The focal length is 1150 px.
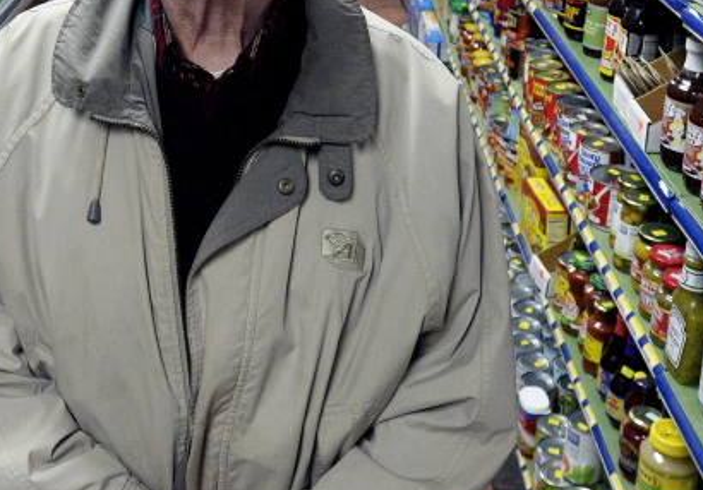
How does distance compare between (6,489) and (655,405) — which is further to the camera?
(655,405)

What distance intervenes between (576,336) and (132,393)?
213cm

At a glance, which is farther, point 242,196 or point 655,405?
point 655,405

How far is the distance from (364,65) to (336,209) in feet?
0.70

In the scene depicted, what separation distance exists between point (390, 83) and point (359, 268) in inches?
11.5

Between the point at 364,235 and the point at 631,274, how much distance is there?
150cm

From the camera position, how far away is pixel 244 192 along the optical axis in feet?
5.25

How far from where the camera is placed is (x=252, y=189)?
1601 mm

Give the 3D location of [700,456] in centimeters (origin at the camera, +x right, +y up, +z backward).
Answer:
(67, -41, -243)

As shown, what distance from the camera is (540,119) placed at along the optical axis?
4.03 meters

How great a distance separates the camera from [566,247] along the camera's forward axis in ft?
12.9

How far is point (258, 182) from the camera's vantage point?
1.61 metres

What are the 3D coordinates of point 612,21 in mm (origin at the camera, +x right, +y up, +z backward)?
(679, 595, -3144)

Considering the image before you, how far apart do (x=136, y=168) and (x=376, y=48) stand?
0.42 m

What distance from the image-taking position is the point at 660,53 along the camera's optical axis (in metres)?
2.96

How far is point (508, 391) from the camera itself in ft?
6.02

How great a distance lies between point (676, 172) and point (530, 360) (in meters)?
1.50

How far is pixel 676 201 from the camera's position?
255 centimetres

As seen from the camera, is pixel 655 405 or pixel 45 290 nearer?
pixel 45 290

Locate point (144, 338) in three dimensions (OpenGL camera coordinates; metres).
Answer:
(-0.30, -0.14, -1.64)

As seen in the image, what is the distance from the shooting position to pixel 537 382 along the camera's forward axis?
3936 millimetres
